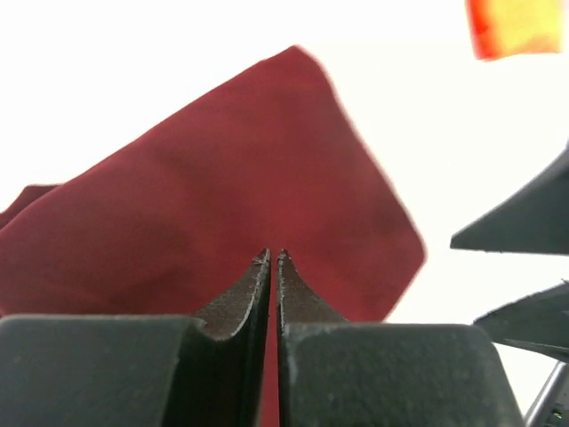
[request] whether point column 363, row 128 is farther from the viewer than point column 41, row 52
[reply] yes
[request] Report the point-to-point distance between point column 41, row 52 and point column 231, row 249. I need it in centimeters.
[reply] 13.6 cm
[request] Point column 231, row 249 or point column 535, row 305, farther from camera?
[reply] point column 231, row 249
[request] How far away from the viewer does point column 109, row 203 sit (centimeters)?
[reply] 16.0 cm
[request] Give an estimate of the distance between point column 109, row 203 and point column 359, row 76. I need it in centimeters.
[reply] 23.2 cm
[request] Point column 108, row 199 is how far from the camera (centimeters)?
[reply] 16.0 cm
[request] Check whether the distance from the camera to point column 359, row 76 is below 70 cm.
[reply] yes
[request] What's the length of the vector from point column 535, row 305 to point column 108, row 199 (centimeters)?
[reply] 19.5 cm
